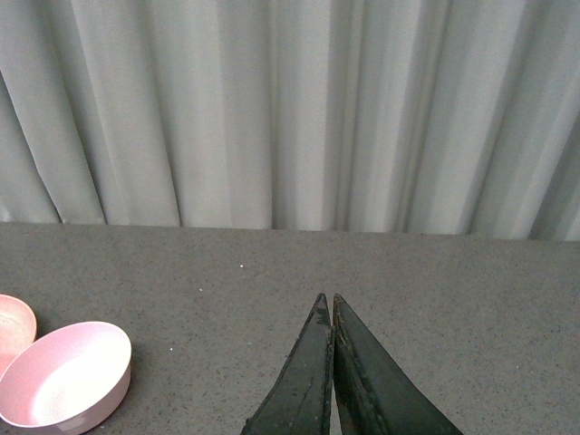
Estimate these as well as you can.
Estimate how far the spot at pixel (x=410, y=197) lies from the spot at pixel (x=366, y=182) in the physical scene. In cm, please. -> ~10.3 centimetres.
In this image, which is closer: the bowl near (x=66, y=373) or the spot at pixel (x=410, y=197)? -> The bowl near (x=66, y=373).
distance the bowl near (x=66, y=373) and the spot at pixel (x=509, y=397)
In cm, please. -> ~49.2 centimetres.
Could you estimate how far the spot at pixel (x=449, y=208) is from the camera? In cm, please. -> ~67.4 centimetres.
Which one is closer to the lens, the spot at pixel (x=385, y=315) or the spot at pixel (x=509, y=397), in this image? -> The spot at pixel (x=509, y=397).
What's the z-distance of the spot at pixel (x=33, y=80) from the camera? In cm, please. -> ~53.2 centimetres.
